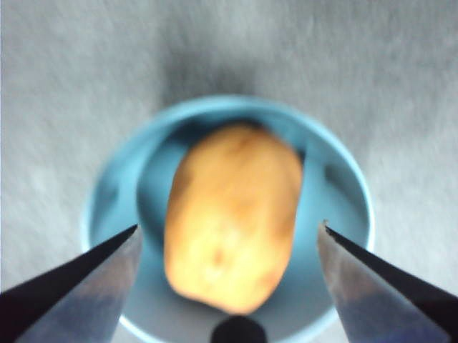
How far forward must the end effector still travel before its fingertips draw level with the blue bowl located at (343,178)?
The axial distance from the jaws to the blue bowl located at (343,178) is 1.7 centimeters.

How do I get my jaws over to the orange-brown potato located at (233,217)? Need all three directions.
To land the fingertips on the orange-brown potato located at (233,217), translate the gripper 0.0 centimeters to the left, 0.6 centimeters up and 0.2 centimeters forward.

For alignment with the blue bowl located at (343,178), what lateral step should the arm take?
The lateral offset of the blue bowl located at (343,178) from the gripper fingertips is 4.8 centimeters to the right.

